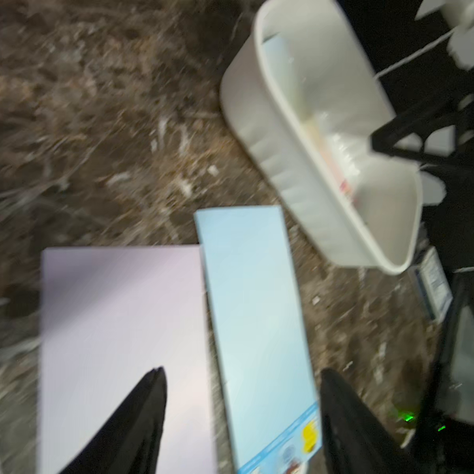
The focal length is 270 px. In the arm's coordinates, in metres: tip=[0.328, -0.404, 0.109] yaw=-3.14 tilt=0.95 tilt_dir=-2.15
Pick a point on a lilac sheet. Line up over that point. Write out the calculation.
Lilac sheet: at (118, 319)
Spot straight below the gripper: (148, 352)
Error right in the picture ≈ -0.019 m
Error up in the picture ≈ 0.018 m
Picture right, in the arm's axes = (cos(yaw), sin(yaw)) = (cos(-3.14), sin(-3.14)) = (-1.000, -0.002)
Picture up, in the arm's axes = (-sin(yaw), cos(yaw)) = (0.002, -1.000)
Move = error right × picture right + error up × picture up = -0.019 × (-1.000, -0.002) + 0.018 × (0.002, -1.000) = (0.019, -0.018) m
New position = tip + move = (0.328, -0.404) + (0.019, -0.018) = (0.347, -0.422) m
Distance to move = √(0.019² + (-0.018)²) = 0.026 m
Already lined up (within 0.02 m)? 0.026 ≥ 0.02, so no
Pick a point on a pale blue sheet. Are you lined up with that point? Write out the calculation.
Pale blue sheet: at (253, 311)
Spot straight below the gripper: (148, 352)
Error right in the picture ≈ 0.086 m
Error up in the picture ≈ 0.022 m
Picture right, in the arm's axes = (cos(yaw), sin(yaw)) = (cos(-3.14), sin(-3.14)) = (-1.000, -0.002)
Picture up, in the arm's axes = (-sin(yaw), cos(yaw)) = (0.002, -1.000)
Move = error right × picture right + error up × picture up = 0.086 × (-1.000, -0.002) + 0.022 × (0.002, -1.000) = (-0.086, -0.022) m
New position = tip + move = (0.328, -0.404) + (-0.086, -0.022) = (0.242, -0.426) m
Distance to move = √((-0.086)² + (-0.022)²) = 0.089 m
Lined up (within 0.02 m)? 0.089 ≥ 0.02, so no
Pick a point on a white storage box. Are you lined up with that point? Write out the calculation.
White storage box: at (278, 172)
Spot straight below the gripper: (148, 352)
Error right in the picture ≈ 0.095 m
Error up in the picture ≈ 0.133 m
Picture right, in the arm's axes = (cos(yaw), sin(yaw)) = (cos(-3.14), sin(-3.14)) = (-1.000, -0.002)
Picture up, in the arm's axes = (-sin(yaw), cos(yaw)) = (0.002, -1.000)
Move = error right × picture right + error up × picture up = 0.095 × (-1.000, -0.002) + 0.133 × (0.002, -1.000) = (-0.095, -0.133) m
New position = tip + move = (0.328, -0.404) + (-0.095, -0.133) = (0.233, -0.537) m
Distance to move = √((-0.095)² + (-0.133)²) = 0.163 m
Lined up (within 0.02 m)? 0.163 ≥ 0.02, so no
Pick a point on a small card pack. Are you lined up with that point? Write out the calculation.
Small card pack: at (431, 283)
Spot straight below the gripper: (148, 352)
Error right in the picture ≈ 0.433 m
Error up in the picture ≈ 0.060 m
Picture right, in the arm's axes = (cos(yaw), sin(yaw)) = (cos(-3.14), sin(-3.14)) = (-1.000, -0.002)
Picture up, in the arm's axes = (-sin(yaw), cos(yaw)) = (0.002, -1.000)
Move = error right × picture right + error up × picture up = 0.433 × (-1.000, -0.002) + 0.060 × (0.002, -1.000) = (-0.433, -0.061) m
New position = tip + move = (0.328, -0.404) + (-0.433, -0.061) = (-0.105, -0.465) m
Distance to move = √((-0.433)² + (-0.061)²) = 0.437 m
Lined up (within 0.02 m)? 0.437 ≥ 0.02, so no
